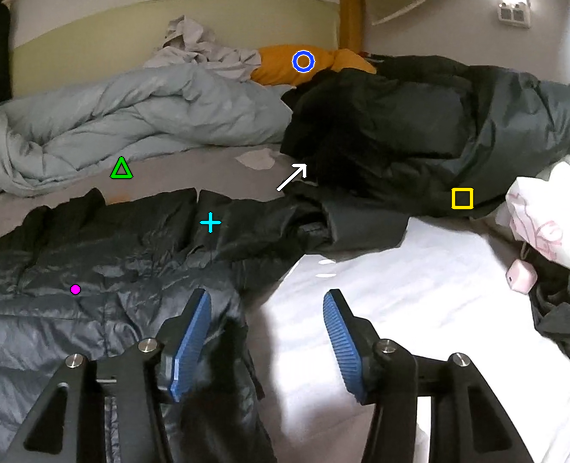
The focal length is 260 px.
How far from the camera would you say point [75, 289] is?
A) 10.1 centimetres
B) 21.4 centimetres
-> B
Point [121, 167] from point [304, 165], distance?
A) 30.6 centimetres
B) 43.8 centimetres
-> B
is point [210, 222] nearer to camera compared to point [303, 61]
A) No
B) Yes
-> B
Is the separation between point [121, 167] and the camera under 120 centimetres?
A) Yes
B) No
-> A
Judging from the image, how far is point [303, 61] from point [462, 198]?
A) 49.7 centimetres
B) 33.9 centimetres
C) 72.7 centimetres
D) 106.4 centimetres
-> C
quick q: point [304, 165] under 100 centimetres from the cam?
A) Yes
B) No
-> A
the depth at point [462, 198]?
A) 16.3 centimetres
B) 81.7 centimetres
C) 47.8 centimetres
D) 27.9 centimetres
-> D
